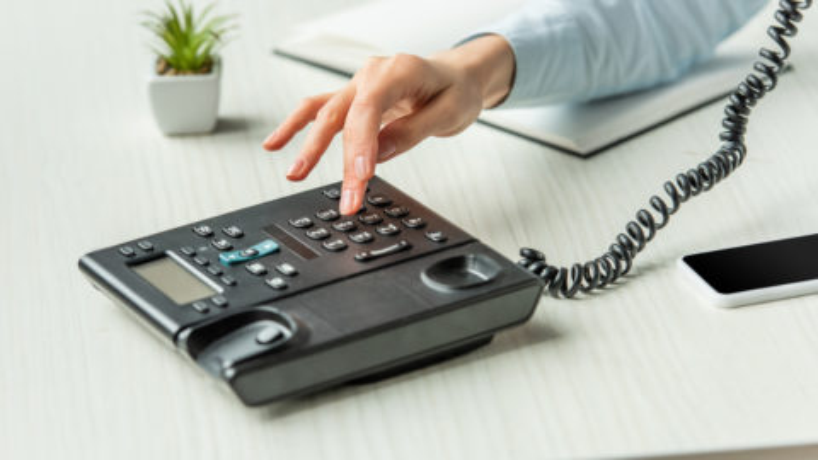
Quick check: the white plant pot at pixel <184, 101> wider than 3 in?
nope
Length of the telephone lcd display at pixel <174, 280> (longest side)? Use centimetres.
roughly 6.1 cm
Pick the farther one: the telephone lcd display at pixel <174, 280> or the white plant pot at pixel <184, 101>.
the white plant pot
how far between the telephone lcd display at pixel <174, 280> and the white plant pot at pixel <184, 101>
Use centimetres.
roughly 36.7 cm
